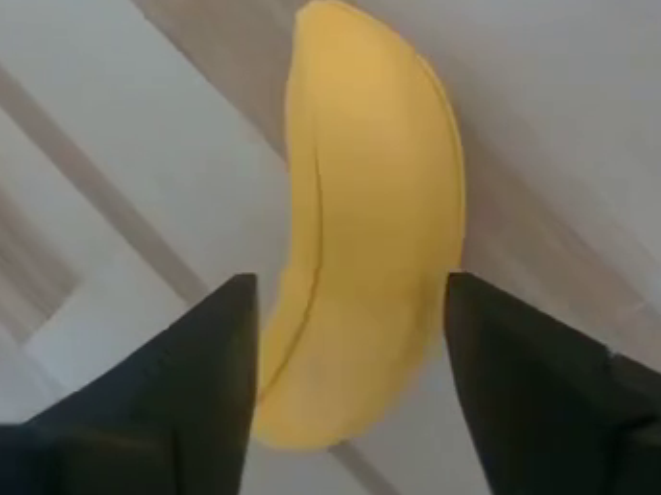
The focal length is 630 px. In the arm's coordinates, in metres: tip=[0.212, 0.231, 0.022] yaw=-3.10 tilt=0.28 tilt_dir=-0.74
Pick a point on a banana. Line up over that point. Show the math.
Banana: pixel (375, 152)
Spot straight below the gripper: (355, 288)
Error right in the image ≈ 0.003 m
Error up in the image ≈ 0.024 m
Image right, in the arm's axes = (cos(yaw), sin(yaw)) = (cos(-3.10), sin(-3.10)) = (-0.999, -0.042)
Image up, in the arm's axes = (-sin(yaw), cos(yaw)) = (0.042, -0.999)
Move = error right × image right + error up × image up = 0.003 × (-0.999, -0.042) + 0.024 × (0.042, -0.999) = (-0.002, -0.024) m
New position = tip + move = (0.212, 0.231) + (-0.002, -0.024) = (0.210, 0.207) m
Length of the move = √((-0.002)² + (-0.024)²) = 0.024 m
Lined up before the move (within 0.02 m)? 0.024 ≥ 0.02, so no
